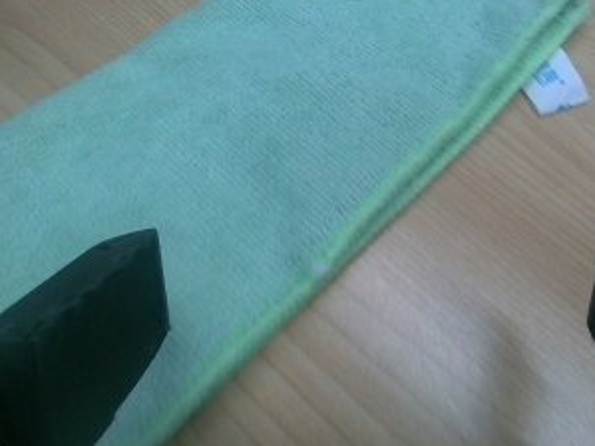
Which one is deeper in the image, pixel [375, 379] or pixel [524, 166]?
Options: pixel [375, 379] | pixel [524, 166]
pixel [524, 166]
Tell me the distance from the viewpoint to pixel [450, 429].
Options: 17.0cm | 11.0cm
11.0cm
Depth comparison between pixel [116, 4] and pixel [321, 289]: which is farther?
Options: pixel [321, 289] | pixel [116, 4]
pixel [116, 4]
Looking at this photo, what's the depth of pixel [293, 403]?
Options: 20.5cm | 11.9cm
11.9cm
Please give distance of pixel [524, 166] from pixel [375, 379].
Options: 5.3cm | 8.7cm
8.7cm
